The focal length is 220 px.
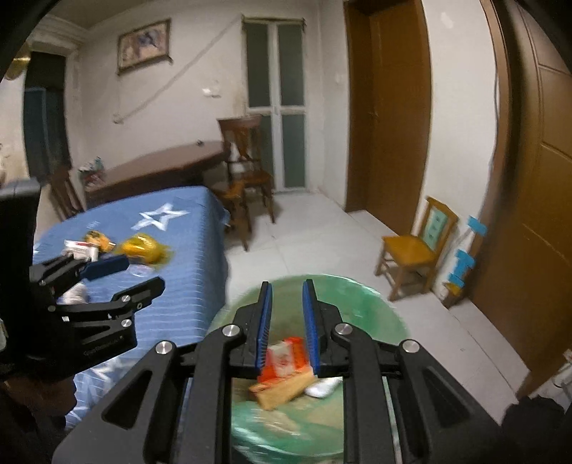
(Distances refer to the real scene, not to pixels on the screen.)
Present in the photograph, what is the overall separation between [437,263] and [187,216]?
1.23m

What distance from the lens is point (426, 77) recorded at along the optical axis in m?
0.77

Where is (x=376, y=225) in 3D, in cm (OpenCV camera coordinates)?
(77.7, -9.3, 182.8)

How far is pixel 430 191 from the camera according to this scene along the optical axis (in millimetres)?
1024

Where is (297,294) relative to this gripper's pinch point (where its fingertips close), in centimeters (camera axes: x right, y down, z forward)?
(1.2, 5.0, 18.5)

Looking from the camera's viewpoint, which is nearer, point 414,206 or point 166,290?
point 166,290

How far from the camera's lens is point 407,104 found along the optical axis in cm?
118.4

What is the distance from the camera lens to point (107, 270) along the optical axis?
157 millimetres

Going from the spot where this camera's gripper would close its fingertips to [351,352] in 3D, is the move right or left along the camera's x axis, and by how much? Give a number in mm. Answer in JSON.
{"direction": "right", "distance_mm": 21}

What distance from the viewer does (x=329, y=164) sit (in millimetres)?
2252

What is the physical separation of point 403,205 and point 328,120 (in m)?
1.19

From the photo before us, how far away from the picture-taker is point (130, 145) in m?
1.68

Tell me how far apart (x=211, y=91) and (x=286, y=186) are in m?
1.39

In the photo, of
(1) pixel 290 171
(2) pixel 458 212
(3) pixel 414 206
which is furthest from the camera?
(1) pixel 290 171

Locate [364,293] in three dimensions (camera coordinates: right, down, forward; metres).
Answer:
(0.102, 0.077, 0.272)

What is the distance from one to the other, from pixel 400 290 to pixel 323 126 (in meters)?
1.85

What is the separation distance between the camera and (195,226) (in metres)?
0.44

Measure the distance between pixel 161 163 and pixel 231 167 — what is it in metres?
1.05

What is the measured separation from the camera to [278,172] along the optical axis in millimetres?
2420

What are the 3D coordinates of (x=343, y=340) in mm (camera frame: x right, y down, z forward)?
(20, 39, 72)

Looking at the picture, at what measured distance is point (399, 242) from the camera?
43.58 inches

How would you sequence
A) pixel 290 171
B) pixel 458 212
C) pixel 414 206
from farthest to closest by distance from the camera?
1. pixel 290 171
2. pixel 414 206
3. pixel 458 212

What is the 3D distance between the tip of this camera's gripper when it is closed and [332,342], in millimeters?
56

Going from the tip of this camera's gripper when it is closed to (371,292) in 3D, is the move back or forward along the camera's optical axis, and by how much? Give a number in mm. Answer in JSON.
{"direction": "forward", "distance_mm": 137}

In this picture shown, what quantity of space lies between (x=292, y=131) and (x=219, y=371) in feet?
8.04

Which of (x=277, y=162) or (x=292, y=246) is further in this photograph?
(x=277, y=162)
